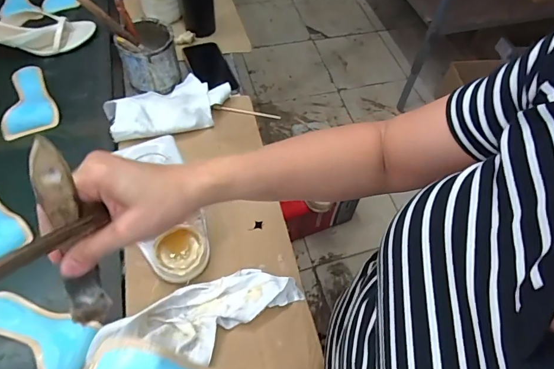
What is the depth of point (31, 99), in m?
0.753
